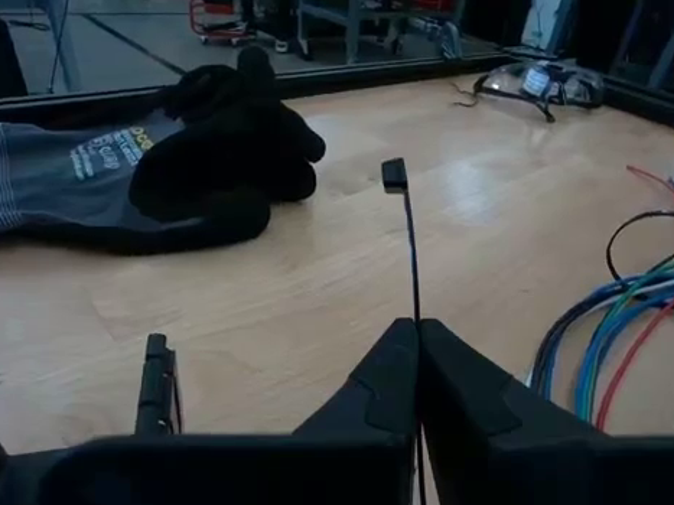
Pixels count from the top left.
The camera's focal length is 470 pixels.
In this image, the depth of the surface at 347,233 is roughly 26.2cm.
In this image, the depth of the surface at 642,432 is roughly 17.2cm.
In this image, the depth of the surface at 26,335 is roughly 18.4cm.
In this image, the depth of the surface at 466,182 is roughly 33.1cm.
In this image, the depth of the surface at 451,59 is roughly 56.9cm.
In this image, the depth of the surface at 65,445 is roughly 14.9cm.
